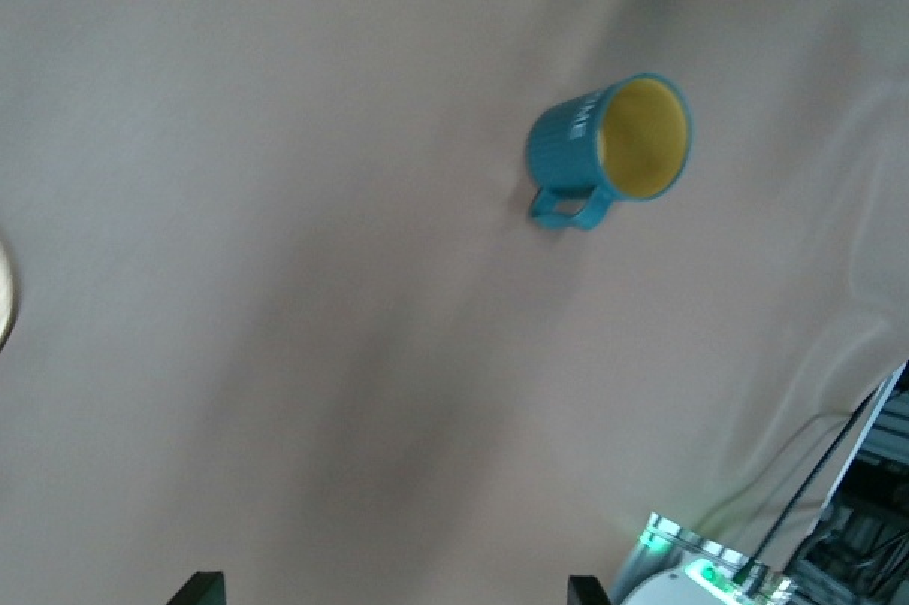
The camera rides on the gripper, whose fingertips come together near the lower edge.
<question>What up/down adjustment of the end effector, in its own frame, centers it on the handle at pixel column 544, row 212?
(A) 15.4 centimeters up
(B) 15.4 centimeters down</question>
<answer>(A)</answer>
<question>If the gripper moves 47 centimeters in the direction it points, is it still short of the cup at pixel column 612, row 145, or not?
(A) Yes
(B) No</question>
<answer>(B)</answer>
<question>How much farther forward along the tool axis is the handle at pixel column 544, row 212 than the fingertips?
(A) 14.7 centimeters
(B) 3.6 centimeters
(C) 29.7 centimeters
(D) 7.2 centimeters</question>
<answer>(C)</answer>
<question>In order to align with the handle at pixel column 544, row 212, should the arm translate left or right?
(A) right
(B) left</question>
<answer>(A)</answer>
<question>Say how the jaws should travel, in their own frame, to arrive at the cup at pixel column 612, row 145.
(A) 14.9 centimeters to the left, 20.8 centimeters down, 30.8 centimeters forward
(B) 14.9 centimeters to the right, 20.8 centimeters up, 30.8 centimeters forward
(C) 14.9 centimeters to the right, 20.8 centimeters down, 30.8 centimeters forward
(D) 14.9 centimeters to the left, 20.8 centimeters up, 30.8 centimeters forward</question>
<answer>(B)</answer>
